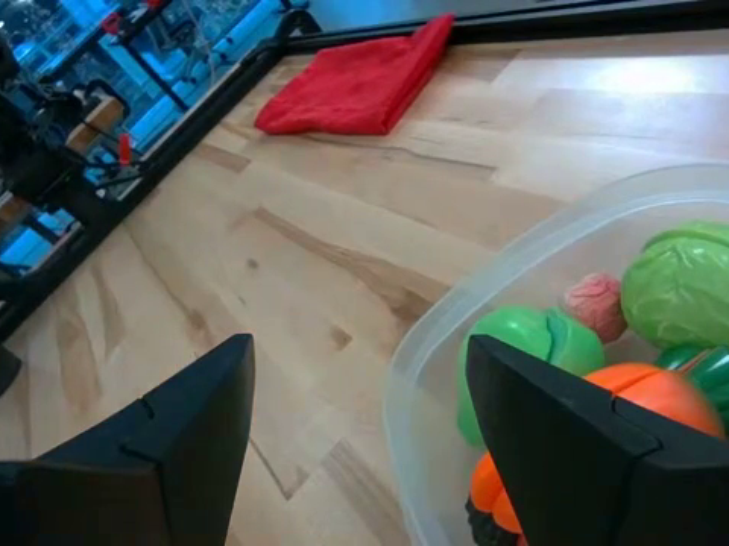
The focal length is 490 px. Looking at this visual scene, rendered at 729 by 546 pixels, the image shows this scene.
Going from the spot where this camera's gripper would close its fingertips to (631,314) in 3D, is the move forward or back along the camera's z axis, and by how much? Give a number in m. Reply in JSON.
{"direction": "forward", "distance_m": 0.078}

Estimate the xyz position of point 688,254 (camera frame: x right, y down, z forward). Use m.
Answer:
(0.111, -0.006, 0.176)

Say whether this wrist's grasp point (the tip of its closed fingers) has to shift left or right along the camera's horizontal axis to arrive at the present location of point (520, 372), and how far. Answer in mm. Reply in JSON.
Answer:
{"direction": "right", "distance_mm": 24}

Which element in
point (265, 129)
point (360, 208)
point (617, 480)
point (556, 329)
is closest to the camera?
point (617, 480)

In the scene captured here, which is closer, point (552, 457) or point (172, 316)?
point (552, 457)

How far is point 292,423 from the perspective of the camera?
0.282 m

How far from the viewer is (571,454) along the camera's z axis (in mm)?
73

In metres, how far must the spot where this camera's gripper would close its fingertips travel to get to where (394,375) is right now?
0.162

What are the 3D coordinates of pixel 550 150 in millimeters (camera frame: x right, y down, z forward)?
(114, -75, 312)

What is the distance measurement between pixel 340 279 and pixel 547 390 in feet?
0.871

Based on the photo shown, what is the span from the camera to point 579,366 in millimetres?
170

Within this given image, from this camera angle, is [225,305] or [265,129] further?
[265,129]

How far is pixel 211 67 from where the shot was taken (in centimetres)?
416.6

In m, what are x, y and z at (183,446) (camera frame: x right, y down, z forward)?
(-0.023, 0.022, 0.061)

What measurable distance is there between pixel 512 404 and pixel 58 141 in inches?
27.45

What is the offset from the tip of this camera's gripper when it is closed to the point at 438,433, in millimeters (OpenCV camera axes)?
(32, 56, 124)

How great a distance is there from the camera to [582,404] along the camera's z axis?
0.075m

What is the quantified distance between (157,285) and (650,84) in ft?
1.438

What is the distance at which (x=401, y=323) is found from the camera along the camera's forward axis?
287mm

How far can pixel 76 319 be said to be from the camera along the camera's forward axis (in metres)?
0.545

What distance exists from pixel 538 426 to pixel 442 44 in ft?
1.400

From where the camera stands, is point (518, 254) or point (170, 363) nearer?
point (518, 254)

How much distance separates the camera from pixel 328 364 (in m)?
0.297

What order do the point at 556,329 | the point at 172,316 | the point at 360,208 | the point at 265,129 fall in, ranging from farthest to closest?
the point at 265,129
the point at 172,316
the point at 360,208
the point at 556,329

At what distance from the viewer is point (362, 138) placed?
1.468ft

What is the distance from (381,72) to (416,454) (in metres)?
0.373

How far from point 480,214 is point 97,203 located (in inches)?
22.22
